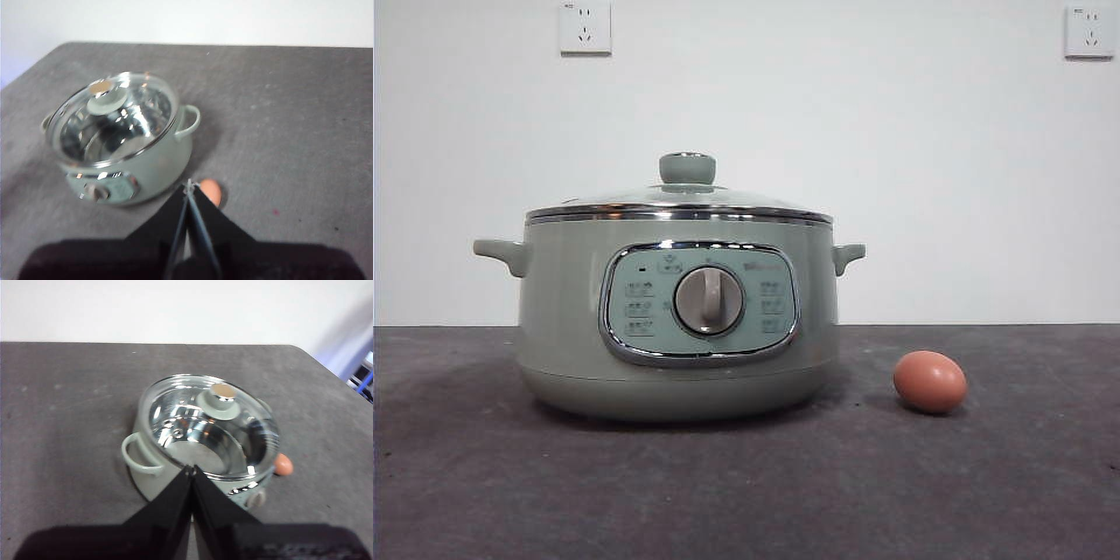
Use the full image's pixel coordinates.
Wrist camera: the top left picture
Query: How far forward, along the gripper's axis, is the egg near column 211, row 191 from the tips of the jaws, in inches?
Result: 10.3 in
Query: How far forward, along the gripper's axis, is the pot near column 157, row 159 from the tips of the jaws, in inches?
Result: 10.4 in
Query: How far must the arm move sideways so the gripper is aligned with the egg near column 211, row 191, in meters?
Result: right 0.035 m
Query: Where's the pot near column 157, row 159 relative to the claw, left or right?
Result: left
